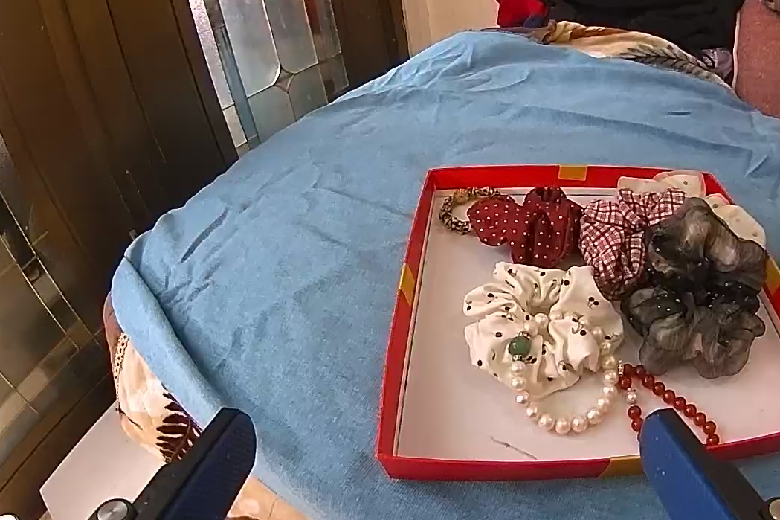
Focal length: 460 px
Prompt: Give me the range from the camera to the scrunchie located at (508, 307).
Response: 0.265 m, roughly.

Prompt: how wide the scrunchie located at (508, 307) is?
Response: Roughly 0.094 m.

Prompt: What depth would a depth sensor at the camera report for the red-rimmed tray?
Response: It's roughly 0.247 m from the lens.

